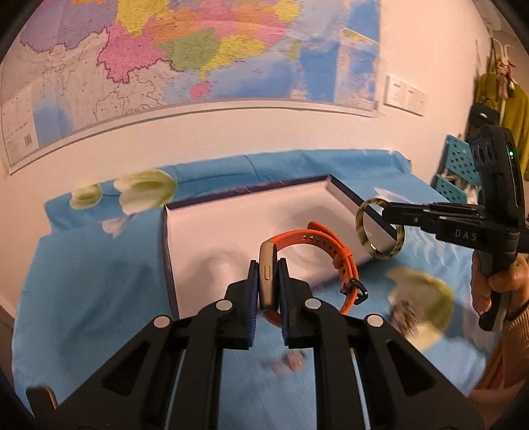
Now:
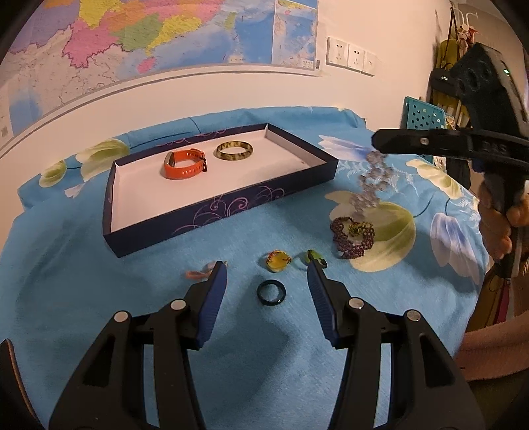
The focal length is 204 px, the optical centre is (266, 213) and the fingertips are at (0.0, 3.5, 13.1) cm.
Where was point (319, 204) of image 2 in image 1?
[380, 284]
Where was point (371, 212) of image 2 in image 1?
[421, 291]
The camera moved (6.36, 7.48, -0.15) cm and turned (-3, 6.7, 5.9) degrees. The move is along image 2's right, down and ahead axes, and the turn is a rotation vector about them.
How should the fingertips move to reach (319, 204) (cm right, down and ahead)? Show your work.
In image 1: (380, 284)
Lens distortion: too large to triangulate
Estimated depth ≈ 24.0 cm
Right of the camera ≈ 6.5 cm
Down from the camera ≈ -1.0 cm
From the fingertips = (right, down, depth) − fingertips = (6.5, -1.0, 24.0) − (0.0, 3.5, 13.1) = (6.5, -4.5, 10.9) cm
Between the fingers? no
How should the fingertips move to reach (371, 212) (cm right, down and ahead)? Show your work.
In image 1: (421, 291)
Lens distortion: too large to triangulate
Estimated depth ≈ 23.1 cm
Right of the camera ≈ 13.1 cm
Down from the camera ≈ -0.1 cm
From the fingertips = (right, down, depth) − fingertips = (13.1, -0.1, 23.1) − (0.0, 3.5, 13.1) = (13.1, -3.6, 10.0) cm
Between the fingers? no
